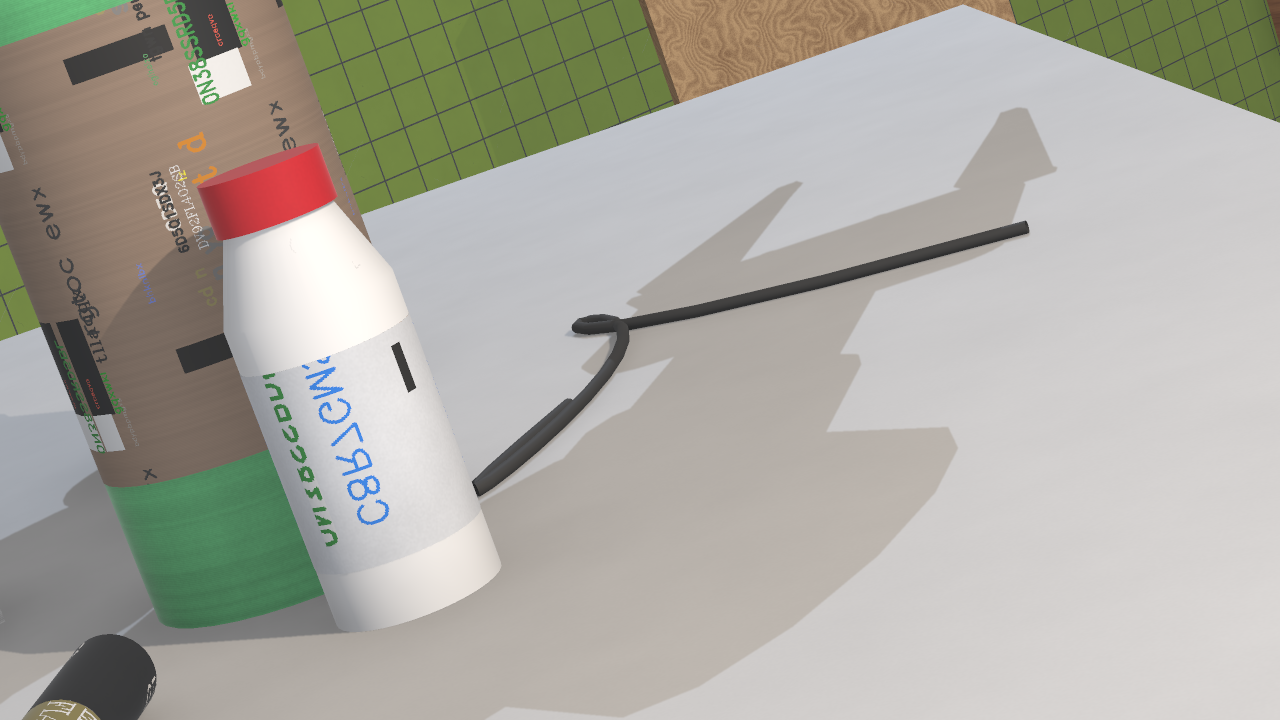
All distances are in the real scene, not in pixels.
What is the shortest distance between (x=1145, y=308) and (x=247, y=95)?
23.1 centimetres

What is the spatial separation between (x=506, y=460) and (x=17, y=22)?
0.180 m

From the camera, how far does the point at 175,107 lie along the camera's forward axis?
64.5cm

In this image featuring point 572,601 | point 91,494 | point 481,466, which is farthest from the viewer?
point 91,494

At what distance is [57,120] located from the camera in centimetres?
64.4

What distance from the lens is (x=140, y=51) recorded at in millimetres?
641

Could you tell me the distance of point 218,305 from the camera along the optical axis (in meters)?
0.653

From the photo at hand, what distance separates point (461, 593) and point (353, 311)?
2.82 inches

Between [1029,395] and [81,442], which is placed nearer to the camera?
[1029,395]

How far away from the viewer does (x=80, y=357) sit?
667mm

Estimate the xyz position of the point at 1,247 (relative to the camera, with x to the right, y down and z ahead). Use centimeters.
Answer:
(-79.5, -14.0, 329.0)

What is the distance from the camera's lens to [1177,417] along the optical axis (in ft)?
1.863

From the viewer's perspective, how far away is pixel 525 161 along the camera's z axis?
1400 millimetres

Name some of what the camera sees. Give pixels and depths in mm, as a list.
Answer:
- bottle [344,397]: 607 mm

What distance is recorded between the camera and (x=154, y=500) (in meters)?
0.671

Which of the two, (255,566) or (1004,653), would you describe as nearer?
(1004,653)

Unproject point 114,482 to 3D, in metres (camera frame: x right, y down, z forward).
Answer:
(-0.135, 0.032, 0.681)

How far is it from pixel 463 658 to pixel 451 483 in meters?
0.059
